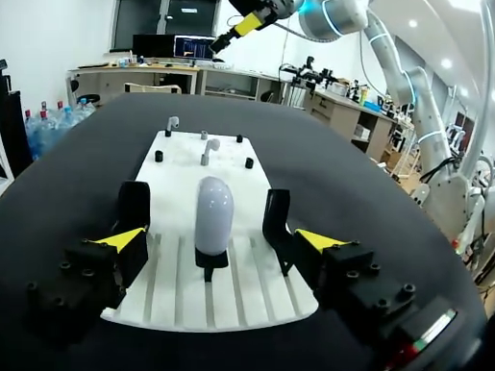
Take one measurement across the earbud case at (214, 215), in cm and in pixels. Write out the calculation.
Actual span ≈ 2.2 cm
Opposite edges: (196, 214), (231, 217)
Apparent span = √((231 − 196)² + (217 − 214)²) = 35 px
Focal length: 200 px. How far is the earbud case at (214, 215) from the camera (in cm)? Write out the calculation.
Depth = focal length × actual span / apparent span = 200 × 2.2 / 35 = 12.6 cm
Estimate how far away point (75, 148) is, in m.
0.27
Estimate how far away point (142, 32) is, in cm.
235.9
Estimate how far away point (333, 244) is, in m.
0.07
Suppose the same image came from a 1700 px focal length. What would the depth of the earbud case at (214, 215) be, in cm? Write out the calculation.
Depth = focal length × actual span / apparent span = 1700 × 2.2 / 35 = 106.9 cm
